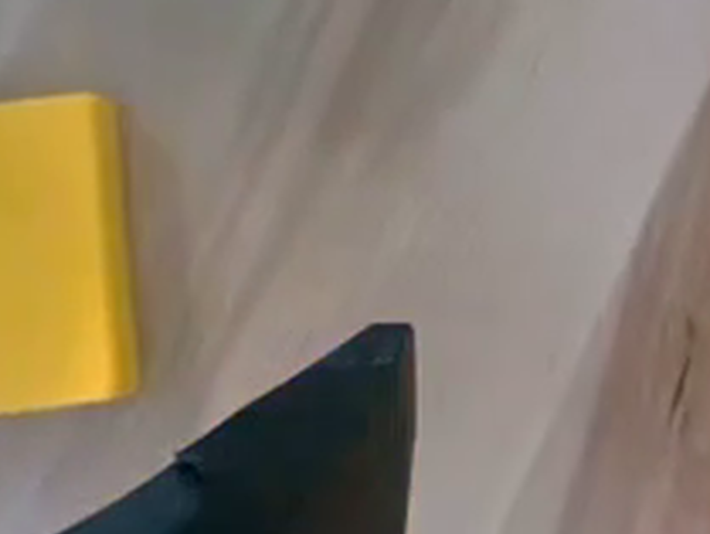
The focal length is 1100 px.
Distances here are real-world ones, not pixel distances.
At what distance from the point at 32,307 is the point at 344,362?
0.140m

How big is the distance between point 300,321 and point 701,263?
82 mm

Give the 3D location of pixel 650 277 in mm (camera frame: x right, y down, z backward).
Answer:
(60, 2, -219)

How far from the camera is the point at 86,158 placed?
223mm

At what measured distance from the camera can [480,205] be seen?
0.224 meters

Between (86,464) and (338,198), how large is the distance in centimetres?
7.2

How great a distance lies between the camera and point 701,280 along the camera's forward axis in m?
0.218

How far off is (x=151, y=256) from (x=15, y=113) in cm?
3.8

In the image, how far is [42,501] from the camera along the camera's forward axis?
234mm

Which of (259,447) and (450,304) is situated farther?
(450,304)

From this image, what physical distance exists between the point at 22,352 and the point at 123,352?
0.061 ft

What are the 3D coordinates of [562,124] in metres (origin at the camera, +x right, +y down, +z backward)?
(0.043, -0.029, -0.222)

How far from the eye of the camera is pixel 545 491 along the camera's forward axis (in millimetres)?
221

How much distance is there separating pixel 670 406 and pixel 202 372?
0.310 ft

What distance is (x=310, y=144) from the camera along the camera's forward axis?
229mm

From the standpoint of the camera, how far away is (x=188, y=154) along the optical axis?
0.232 m

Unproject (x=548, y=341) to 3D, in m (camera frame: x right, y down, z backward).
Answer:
(0.040, 0.015, -0.222)

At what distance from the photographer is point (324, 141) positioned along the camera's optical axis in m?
0.228

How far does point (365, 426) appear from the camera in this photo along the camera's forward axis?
0.085 meters
